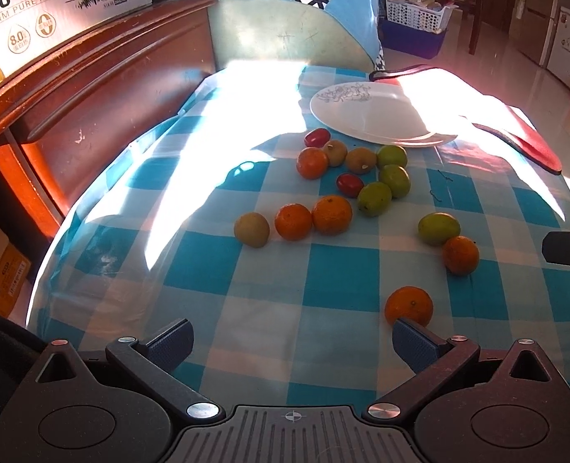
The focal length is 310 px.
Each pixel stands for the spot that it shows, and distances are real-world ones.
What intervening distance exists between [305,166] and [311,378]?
0.621ft

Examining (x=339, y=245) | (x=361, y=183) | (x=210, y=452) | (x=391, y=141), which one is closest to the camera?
(x=210, y=452)

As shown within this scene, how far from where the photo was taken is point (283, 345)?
7.68 inches

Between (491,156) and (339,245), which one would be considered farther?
(491,156)

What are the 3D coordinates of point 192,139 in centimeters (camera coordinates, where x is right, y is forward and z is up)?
(-12.1, 37.7, 12.0)

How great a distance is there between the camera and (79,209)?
27.8 cm

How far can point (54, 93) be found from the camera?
21.0 centimetres

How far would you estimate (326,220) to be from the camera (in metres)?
0.241

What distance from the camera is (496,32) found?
261.1 cm

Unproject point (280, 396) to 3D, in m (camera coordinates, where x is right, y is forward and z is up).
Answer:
(-0.003, 0.172, -0.101)

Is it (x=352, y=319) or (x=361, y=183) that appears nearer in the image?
(x=352, y=319)

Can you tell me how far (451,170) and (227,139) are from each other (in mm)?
266

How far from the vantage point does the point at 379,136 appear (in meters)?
0.337

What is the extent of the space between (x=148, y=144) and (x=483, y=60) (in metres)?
2.405

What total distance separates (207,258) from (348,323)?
0.402ft

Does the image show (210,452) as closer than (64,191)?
Yes

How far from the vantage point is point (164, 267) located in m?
0.244

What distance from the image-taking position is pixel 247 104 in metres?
0.432

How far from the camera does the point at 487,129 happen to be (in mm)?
362

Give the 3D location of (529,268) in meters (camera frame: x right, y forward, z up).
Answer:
(0.224, 0.217, -0.031)

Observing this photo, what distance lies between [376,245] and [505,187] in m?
0.193

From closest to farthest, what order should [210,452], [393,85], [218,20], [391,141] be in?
1. [210,452]
2. [391,141]
3. [393,85]
4. [218,20]

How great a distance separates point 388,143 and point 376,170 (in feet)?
0.127
